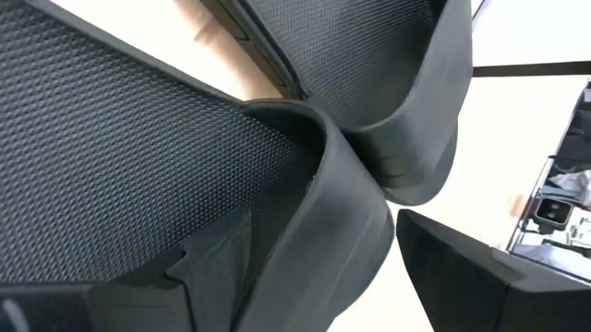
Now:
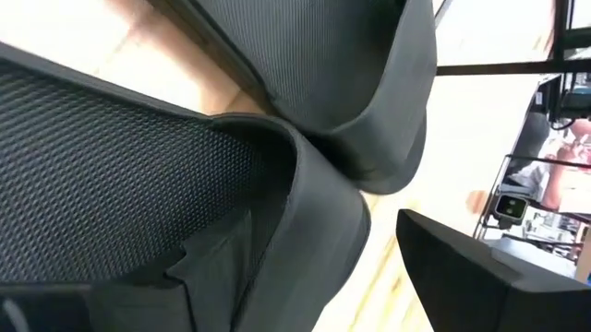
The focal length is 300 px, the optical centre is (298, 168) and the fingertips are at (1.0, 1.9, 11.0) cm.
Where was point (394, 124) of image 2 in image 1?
[426, 127]
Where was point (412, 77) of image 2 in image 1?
[447, 82]
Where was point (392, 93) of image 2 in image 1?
[426, 96]
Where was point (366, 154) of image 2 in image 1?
[395, 157]
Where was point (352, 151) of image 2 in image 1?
[382, 153]
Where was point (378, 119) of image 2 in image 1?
[410, 119]
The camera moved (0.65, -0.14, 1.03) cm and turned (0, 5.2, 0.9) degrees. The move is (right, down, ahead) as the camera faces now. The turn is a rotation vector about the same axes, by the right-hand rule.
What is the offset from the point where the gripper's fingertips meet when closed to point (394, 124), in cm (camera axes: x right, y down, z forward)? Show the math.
In image 1: (426, 127)
Lens distortion: small
Without the rotation = (426, 127) rotated by (0, -5.2, -0.9) degrees = (394, 127)
Disparity in y = 127 − 124 = 3 px, too small to triangulate
Depth ≈ 15.8 cm
Right of the camera = (x − centre x) × depth / focal length = (394 − 298) × 15.8 / 300 = 5.1 cm
Down from the camera = (y − centre y) × depth / focal length = (124 − 168) × 15.8 / 300 = -2.3 cm
From the fingertips = (right, down, depth) − fingertips = (5.1, -2.3, 15.8) − (1.0, 1.9, 11.0) = (4.1, -4.2, 4.8) cm
If I closed now, would that point be between the fingertips? no
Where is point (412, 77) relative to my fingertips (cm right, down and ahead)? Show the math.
In image 1: (447, 82)
Lens distortion: small
Without the rotation = (447, 82) rotated by (0, -5.2, -0.9) degrees = (413, 83)
Disparity in y = 83 − 77 = 6 px, too small to triangulate
Depth ≈ 16.1 cm
Right of the camera = (x − centre x) × depth / focal length = (412 − 298) × 16.1 / 300 = 6.1 cm
Down from the camera = (y − centre y) × depth / focal length = (77 − 168) × 16.1 / 300 = -4.9 cm
From the fingertips = (right, down, depth) − fingertips = (6.1, -4.9, 16.1) − (1.0, 1.9, 11.0) = (5.1, -6.8, 5.1) cm
If I closed now, would that point be between the fingertips? no
